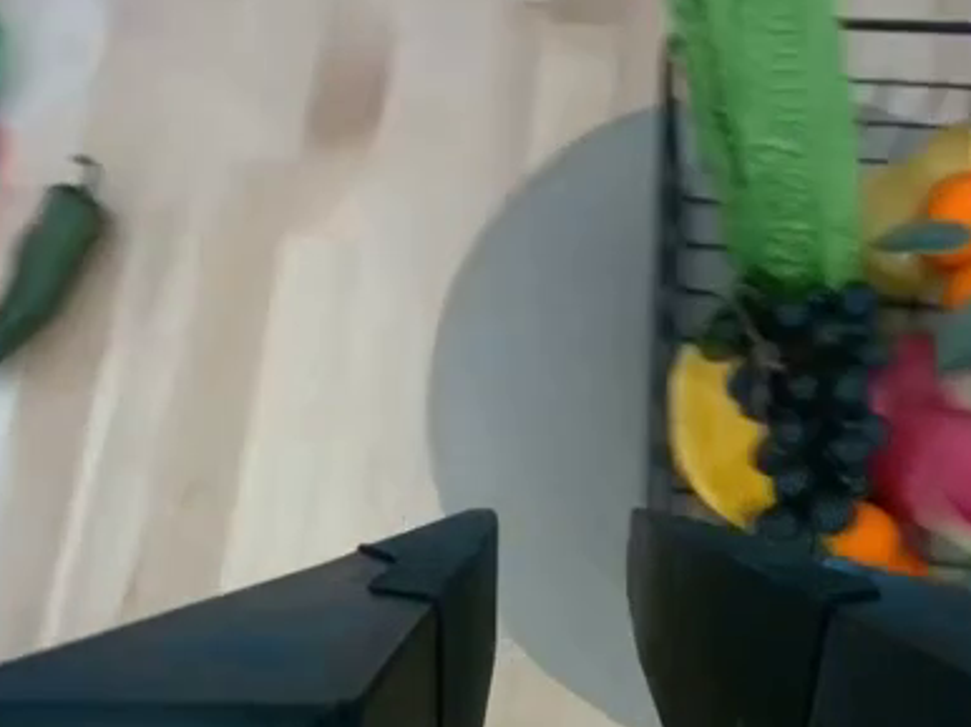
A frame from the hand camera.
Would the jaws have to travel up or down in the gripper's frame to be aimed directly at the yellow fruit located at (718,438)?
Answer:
Down.
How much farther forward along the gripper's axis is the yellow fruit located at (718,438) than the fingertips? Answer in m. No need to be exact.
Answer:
About 0.27 meters.
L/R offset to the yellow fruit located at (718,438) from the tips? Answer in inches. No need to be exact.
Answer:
4 inches right.
